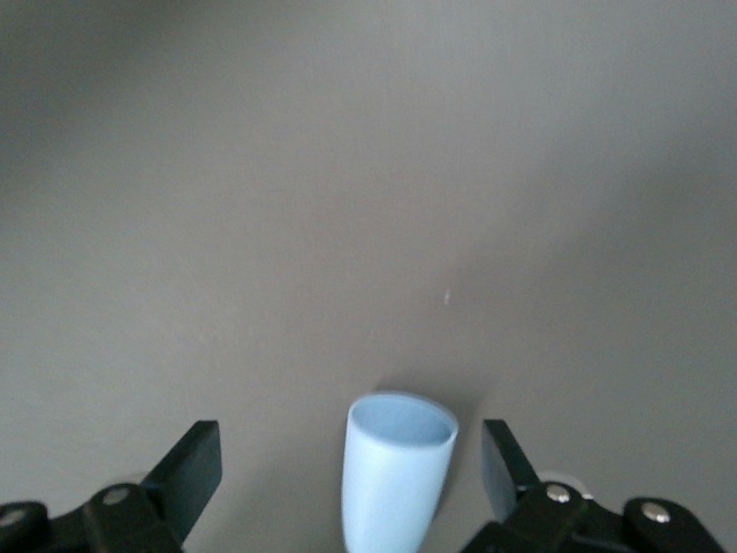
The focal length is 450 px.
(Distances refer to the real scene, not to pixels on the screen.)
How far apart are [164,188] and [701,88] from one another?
0.42 meters

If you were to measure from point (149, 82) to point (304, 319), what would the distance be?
0.21m

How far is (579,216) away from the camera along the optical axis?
34.3 centimetres

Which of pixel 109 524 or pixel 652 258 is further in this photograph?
pixel 652 258

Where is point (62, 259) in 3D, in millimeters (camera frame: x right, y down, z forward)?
(-238, -14, 340)

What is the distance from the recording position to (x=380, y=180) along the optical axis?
33.9cm

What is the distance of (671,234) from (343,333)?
26.8 cm

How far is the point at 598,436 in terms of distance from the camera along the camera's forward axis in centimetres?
35.7

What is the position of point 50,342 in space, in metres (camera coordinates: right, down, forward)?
(-0.251, 0.050, 0.344)

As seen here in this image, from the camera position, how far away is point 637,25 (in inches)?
13.10

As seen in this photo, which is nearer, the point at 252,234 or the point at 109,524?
the point at 109,524

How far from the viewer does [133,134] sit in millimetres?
333

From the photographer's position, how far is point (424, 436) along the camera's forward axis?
336 mm

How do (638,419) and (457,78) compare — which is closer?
(457,78)

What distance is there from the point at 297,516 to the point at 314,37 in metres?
0.37

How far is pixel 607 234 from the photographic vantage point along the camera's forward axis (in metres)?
0.34

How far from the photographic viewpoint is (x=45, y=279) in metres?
0.34

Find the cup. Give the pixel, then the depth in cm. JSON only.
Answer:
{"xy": [397, 479], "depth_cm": 27.8}
